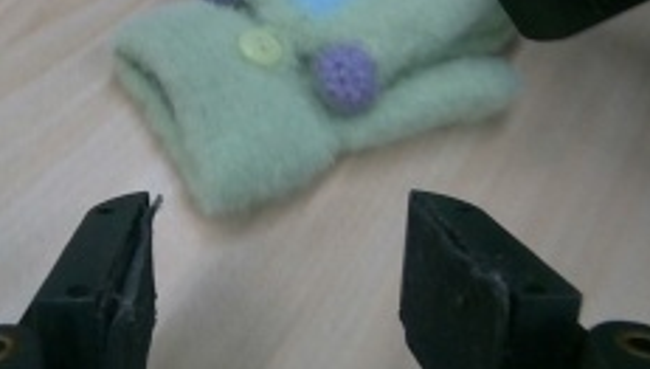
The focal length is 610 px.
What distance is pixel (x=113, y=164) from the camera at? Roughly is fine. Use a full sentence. Measured from the camera, pixel (x=113, y=164) is 146 millimeters away.
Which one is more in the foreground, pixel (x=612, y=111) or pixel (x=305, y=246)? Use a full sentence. Between pixel (x=305, y=246) and pixel (x=612, y=111), the nearer to the camera turns out to be pixel (x=305, y=246).
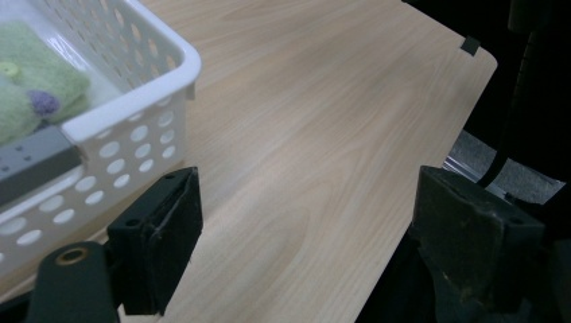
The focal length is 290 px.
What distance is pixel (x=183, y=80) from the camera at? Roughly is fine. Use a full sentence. Measured from the camera, pixel (x=183, y=80) is 125 millimeters away.
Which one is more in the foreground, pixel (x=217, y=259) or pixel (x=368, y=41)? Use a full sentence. Between pixel (x=368, y=41) and pixel (x=217, y=259), the nearer to the camera turns out to be pixel (x=217, y=259).
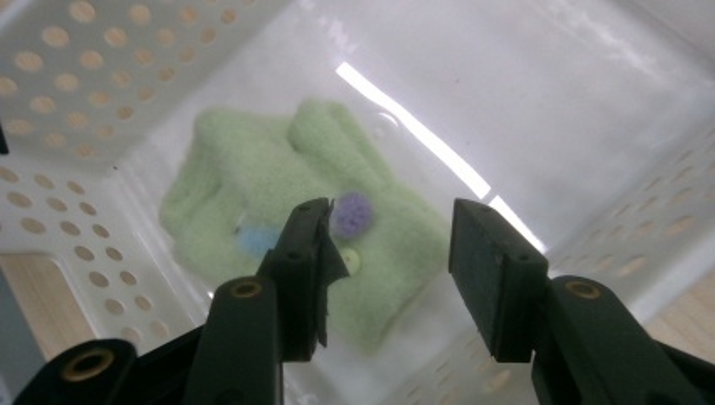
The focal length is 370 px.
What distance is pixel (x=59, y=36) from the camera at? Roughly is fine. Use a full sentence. Measured from the camera, pixel (x=59, y=36) is 152 millimeters away.
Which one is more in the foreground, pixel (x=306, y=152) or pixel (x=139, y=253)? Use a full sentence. Between pixel (x=139, y=253) and pixel (x=306, y=152), the nearer to the camera turns out to be pixel (x=306, y=152).
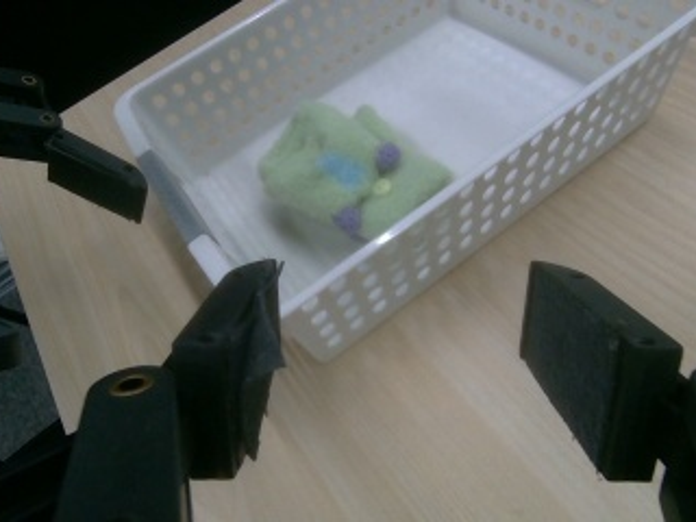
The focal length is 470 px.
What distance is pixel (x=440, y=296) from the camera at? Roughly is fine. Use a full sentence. Measured from the camera, pixel (x=440, y=296) is 272 millimeters away.
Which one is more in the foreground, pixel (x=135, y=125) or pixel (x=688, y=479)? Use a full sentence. Between pixel (x=688, y=479) and pixel (x=135, y=125), the nearer to the camera turns out to be pixel (x=688, y=479).
